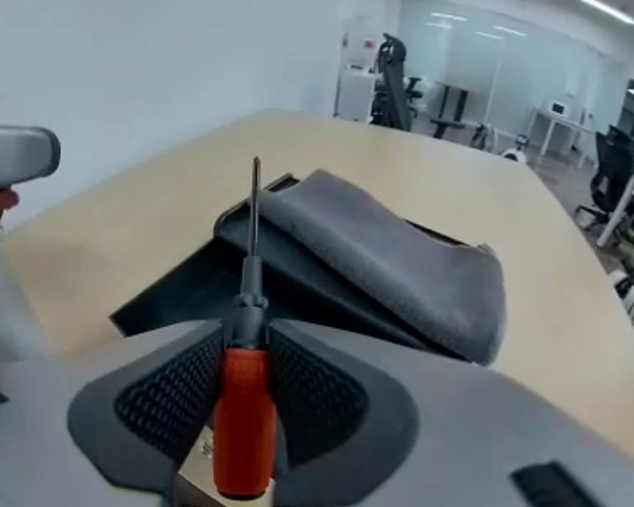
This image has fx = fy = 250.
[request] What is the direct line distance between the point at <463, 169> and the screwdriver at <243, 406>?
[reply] 71.5 cm
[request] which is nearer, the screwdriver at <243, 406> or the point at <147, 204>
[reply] the screwdriver at <243, 406>
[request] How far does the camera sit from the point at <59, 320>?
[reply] 19.5 cm
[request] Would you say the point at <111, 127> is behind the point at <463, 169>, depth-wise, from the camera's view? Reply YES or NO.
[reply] NO
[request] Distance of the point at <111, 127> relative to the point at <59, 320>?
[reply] 45.4 cm
